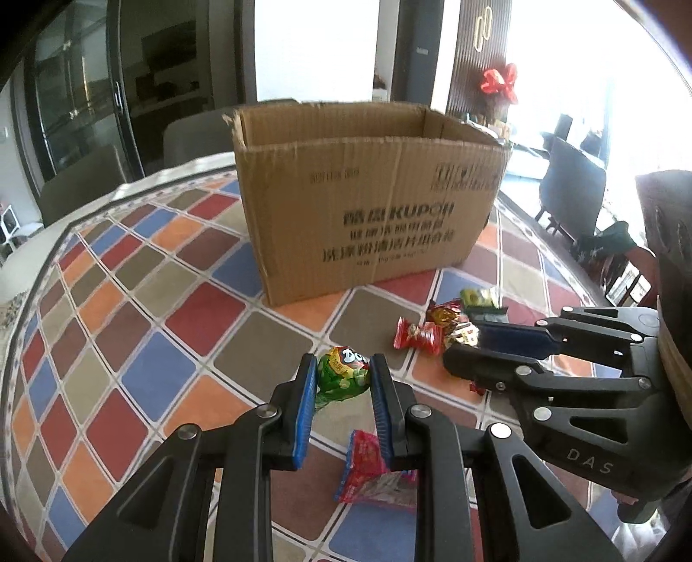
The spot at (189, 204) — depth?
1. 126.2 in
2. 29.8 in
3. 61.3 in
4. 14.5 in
4
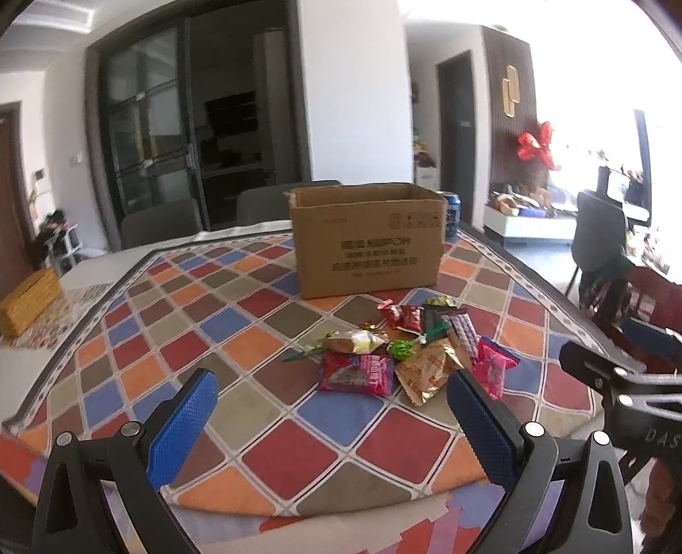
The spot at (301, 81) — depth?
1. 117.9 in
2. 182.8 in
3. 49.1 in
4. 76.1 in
3
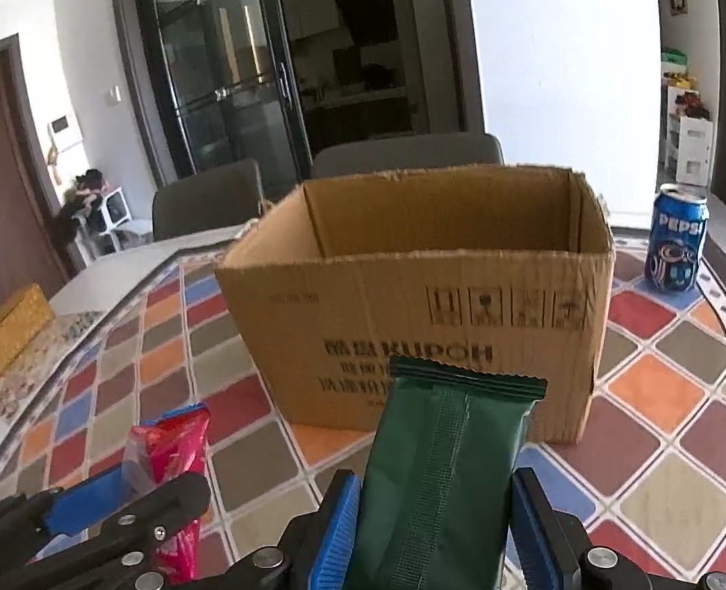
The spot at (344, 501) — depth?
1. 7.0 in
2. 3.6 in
2
